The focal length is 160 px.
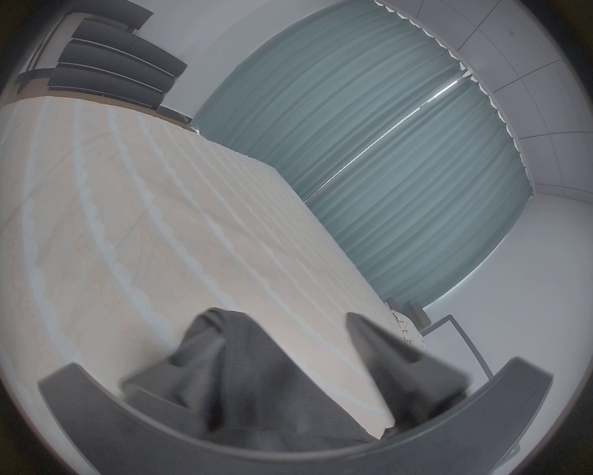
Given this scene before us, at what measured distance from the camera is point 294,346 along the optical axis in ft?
0.677

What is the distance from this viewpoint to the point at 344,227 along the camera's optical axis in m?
1.382

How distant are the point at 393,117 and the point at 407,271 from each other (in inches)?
55.93

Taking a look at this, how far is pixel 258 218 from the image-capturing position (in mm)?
386

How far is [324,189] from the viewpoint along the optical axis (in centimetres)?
133.9

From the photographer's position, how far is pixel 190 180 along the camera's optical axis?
0.848 feet

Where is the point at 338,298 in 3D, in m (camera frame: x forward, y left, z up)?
(0.459, -0.129, -0.185)

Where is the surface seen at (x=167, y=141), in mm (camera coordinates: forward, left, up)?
(261, 286, 213)

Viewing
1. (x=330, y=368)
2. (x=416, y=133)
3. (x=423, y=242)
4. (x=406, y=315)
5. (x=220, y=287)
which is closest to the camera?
(x=220, y=287)

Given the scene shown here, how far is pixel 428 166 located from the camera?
1.081 metres

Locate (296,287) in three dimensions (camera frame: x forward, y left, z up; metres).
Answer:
(0.318, -0.001, -0.103)

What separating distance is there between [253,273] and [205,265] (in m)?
0.083

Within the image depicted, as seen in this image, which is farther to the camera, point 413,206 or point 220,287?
point 413,206

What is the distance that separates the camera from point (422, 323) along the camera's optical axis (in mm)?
1196

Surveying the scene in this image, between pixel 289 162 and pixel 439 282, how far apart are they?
1930 mm

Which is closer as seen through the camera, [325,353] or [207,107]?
[325,353]

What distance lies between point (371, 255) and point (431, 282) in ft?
2.509

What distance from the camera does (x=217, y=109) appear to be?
1338 millimetres

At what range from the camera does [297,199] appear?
0.970 metres

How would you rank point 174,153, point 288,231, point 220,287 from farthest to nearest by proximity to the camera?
point 288,231
point 174,153
point 220,287

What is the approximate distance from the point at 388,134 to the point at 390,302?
1.610 m

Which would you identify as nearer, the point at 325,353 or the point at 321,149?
the point at 325,353

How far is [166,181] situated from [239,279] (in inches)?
7.70
